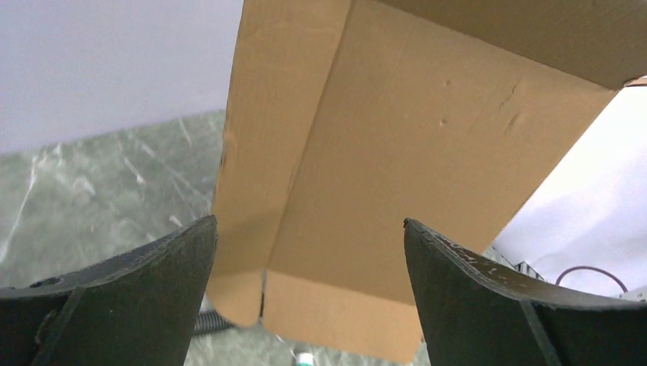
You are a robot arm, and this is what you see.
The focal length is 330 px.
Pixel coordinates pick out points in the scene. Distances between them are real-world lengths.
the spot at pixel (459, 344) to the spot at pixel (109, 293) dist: 8.9cm
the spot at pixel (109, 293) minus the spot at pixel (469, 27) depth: -11.0cm
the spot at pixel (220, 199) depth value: 22.6cm
